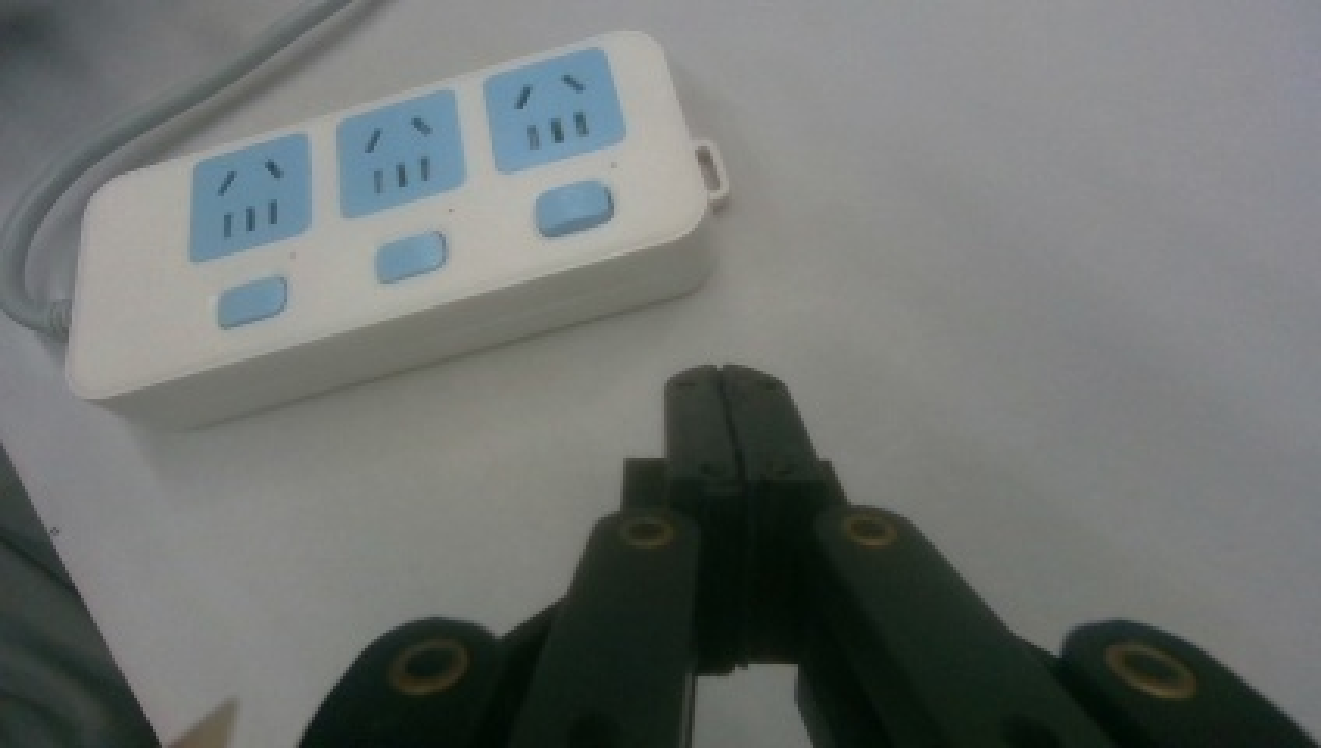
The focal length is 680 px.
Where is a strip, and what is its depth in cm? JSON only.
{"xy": [387, 219], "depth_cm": 17.0}
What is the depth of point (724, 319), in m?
0.181
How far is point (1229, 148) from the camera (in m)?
0.180
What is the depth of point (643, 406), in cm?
17.6
